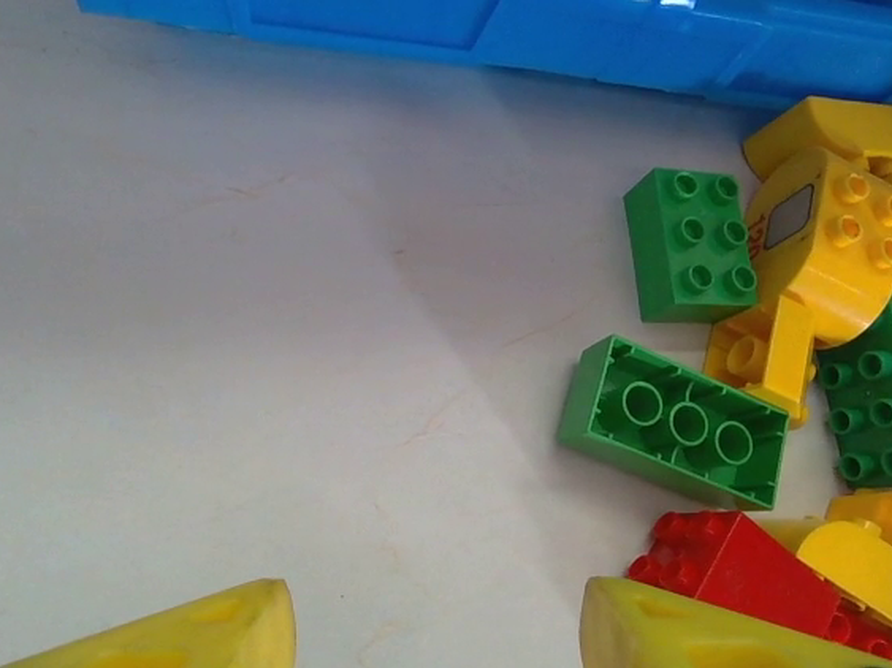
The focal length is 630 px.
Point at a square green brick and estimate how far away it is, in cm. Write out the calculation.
Pixel: (875, 379)
Edge pixels: (875, 322), (875, 486)
Span in the image = 486 - 322 = 164 px
True span ≈ 5.5 cm
Distance = focal length * true span / span in the image = 630 * 5.5 / 164 = 21.1 cm
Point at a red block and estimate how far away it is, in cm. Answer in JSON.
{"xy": [716, 557], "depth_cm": 16.5}
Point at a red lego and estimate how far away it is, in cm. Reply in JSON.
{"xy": [850, 629], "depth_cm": 17.9}
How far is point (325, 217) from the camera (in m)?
0.193
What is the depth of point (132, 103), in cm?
18.6
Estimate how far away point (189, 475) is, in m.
0.167
